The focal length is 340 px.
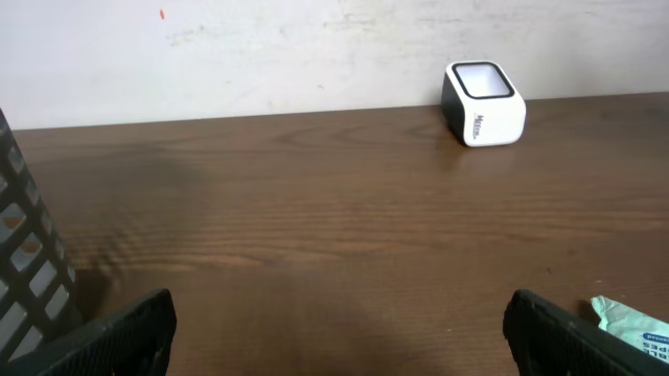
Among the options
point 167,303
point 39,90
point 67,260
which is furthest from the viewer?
point 39,90

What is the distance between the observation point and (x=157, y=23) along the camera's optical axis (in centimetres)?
49.3

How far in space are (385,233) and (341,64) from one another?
328 millimetres

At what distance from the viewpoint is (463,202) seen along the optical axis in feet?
1.249

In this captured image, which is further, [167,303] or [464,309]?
[464,309]

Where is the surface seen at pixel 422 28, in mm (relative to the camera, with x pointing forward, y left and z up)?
(534, -136, 254)

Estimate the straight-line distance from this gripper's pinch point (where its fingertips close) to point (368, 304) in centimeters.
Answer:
19.2

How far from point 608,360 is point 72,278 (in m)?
0.299

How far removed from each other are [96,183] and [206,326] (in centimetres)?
28.5

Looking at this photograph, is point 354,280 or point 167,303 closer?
point 167,303

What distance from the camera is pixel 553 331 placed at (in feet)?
0.249

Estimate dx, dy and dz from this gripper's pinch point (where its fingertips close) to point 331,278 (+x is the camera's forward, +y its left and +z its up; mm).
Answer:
(203, 4, -45)

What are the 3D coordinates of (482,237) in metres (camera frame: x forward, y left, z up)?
(0.334, -0.143, -0.048)

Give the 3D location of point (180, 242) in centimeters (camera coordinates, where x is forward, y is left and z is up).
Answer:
(33.7, 15.6, -5.4)

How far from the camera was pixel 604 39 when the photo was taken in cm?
57.1

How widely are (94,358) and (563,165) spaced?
0.508 metres

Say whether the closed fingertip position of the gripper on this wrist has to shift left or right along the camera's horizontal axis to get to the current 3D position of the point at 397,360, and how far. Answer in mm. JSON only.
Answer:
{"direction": "right", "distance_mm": 44}

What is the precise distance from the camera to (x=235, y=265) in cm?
31.2

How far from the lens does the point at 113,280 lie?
0.983 ft

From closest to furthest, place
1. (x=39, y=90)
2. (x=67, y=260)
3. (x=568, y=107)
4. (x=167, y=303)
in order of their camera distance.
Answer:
1. (x=167, y=303)
2. (x=67, y=260)
3. (x=39, y=90)
4. (x=568, y=107)

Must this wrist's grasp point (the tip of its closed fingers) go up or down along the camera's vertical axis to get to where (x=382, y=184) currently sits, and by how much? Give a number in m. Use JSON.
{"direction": "up", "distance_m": 0.039}

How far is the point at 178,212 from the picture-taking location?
0.376 meters

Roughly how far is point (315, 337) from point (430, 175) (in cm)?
25.1

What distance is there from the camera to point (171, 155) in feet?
1.582

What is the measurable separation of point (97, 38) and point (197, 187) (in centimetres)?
29.7

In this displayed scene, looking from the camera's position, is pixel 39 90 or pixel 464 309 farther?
pixel 39 90

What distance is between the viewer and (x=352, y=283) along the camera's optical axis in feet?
0.959
